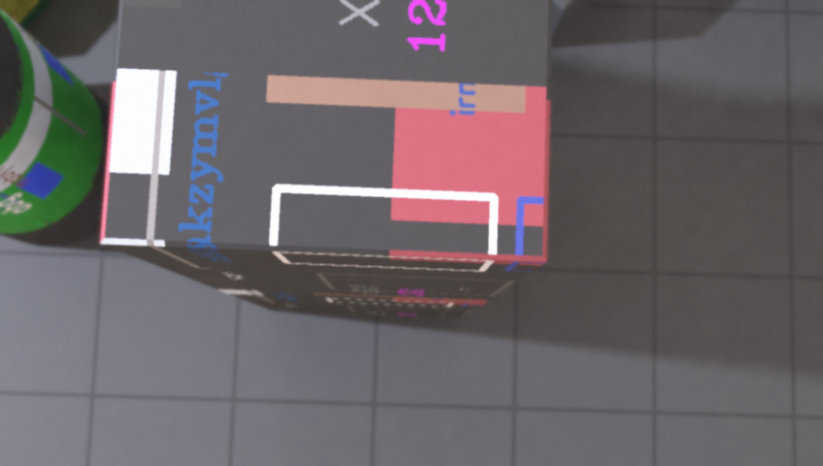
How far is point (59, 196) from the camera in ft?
1.03

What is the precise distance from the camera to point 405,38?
0.16m

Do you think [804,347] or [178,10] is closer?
[178,10]

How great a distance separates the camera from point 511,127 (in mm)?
160

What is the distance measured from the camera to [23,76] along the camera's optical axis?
26.2 centimetres

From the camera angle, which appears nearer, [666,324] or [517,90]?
[517,90]

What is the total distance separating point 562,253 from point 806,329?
3.66 inches

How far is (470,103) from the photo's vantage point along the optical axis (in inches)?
6.31

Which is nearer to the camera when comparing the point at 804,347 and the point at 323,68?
the point at 323,68

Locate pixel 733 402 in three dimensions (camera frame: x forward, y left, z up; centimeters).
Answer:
(36.5, -11.6, -6.1)

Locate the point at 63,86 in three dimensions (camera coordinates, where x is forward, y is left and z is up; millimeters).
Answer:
(296, 102, 43)

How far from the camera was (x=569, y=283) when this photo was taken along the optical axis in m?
0.37

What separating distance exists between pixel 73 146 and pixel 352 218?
175 mm

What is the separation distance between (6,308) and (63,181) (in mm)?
83

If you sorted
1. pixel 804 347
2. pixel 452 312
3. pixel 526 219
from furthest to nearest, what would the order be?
pixel 804 347
pixel 452 312
pixel 526 219

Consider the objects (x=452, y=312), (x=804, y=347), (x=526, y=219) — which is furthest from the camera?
(x=804, y=347)

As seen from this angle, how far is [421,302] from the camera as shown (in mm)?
280

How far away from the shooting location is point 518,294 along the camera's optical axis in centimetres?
36.9

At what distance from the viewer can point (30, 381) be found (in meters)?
0.36

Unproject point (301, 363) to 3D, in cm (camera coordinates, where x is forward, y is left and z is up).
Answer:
(36.5, 4.0, -4.7)

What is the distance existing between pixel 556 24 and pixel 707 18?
2.70 inches

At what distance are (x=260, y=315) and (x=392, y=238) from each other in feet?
0.71

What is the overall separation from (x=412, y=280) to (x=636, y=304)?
0.18m
